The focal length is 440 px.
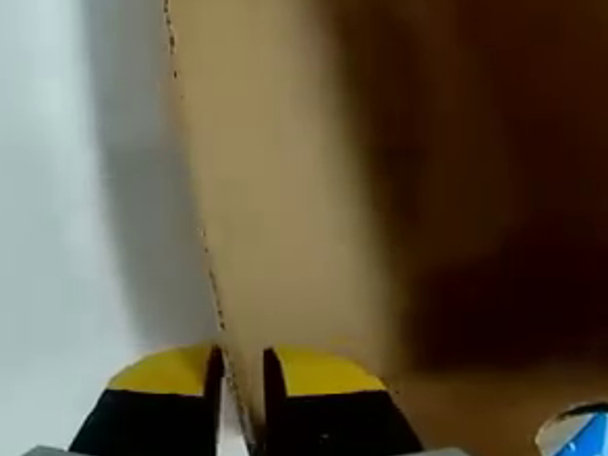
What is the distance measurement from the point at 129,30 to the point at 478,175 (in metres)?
0.163

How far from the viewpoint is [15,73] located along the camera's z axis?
0.135 meters

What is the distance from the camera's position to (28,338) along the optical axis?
0.132 m

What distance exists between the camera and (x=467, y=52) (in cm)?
19.2

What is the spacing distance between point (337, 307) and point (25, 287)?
0.383 feet

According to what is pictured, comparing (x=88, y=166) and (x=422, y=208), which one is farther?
(x=422, y=208)

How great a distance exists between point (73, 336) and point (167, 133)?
0.083 metres

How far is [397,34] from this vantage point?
0.183 metres

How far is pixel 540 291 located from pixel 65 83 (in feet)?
0.736

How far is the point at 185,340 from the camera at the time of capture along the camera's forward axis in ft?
0.494

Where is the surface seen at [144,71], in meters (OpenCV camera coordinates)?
(-0.060, -0.059, 0.152)

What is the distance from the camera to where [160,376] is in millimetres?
93

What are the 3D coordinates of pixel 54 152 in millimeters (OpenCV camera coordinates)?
(-90, -25, 139)

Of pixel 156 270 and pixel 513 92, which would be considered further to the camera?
pixel 513 92

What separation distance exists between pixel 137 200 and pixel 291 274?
6.3cm

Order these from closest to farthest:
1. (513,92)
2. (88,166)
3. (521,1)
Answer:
(88,166) → (521,1) → (513,92)

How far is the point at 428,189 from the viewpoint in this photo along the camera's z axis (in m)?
0.182

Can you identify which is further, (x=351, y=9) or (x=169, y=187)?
(x=351, y=9)

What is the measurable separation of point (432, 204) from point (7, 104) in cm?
17.7

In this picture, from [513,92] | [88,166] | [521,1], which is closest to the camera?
[88,166]

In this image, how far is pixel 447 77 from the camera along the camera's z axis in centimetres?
18.7

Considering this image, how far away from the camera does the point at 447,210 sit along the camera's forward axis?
0.183m

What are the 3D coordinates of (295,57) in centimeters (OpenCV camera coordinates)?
(-0.2, -7.0, 17.0)
